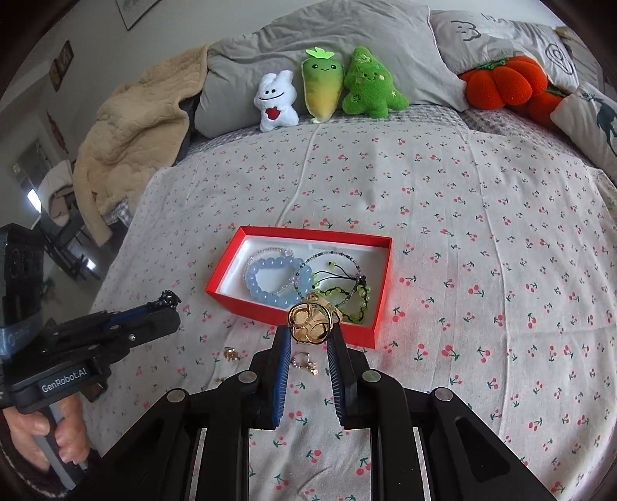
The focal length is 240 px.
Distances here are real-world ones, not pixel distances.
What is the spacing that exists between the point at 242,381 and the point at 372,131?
1.443 feet

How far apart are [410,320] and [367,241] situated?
3.51 inches

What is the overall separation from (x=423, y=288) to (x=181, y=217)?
47.7 cm

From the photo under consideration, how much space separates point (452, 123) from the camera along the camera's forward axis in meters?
0.41

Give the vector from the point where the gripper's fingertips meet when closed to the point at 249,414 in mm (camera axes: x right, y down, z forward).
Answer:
(-21, 11, -62)

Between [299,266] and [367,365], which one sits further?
[299,266]

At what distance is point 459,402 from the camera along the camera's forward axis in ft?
0.20

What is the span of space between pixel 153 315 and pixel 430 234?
0.29 metres

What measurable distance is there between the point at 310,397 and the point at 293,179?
0.34 m

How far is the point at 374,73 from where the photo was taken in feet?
1.33

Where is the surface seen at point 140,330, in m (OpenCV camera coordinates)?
(-0.108, 0.038, 0.121)

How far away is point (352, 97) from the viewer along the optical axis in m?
0.46

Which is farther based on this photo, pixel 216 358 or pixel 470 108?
pixel 470 108

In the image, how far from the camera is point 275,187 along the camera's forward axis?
15.80 inches

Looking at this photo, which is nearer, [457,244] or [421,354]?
[421,354]

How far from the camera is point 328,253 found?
0.24 m

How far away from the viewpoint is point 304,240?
0.838 ft

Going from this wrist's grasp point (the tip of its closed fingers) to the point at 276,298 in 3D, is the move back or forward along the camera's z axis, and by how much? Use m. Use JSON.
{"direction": "forward", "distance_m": 0.096}

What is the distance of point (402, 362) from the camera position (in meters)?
0.19

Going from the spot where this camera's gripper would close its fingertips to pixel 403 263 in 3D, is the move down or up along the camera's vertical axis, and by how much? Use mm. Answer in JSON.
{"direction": "up", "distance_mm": 44}

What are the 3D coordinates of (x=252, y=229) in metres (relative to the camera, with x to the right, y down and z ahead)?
(-0.068, -0.049, 0.276)

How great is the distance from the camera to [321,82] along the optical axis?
452 mm

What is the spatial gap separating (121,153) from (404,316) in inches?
46.72

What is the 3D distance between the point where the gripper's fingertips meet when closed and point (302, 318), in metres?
0.01

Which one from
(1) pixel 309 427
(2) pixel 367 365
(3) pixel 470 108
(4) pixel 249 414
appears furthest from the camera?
(3) pixel 470 108

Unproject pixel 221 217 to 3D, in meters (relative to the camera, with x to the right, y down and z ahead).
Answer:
(-0.153, -0.092, 0.387)

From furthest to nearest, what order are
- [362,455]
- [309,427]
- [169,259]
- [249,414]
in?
[169,259], [309,427], [362,455], [249,414]
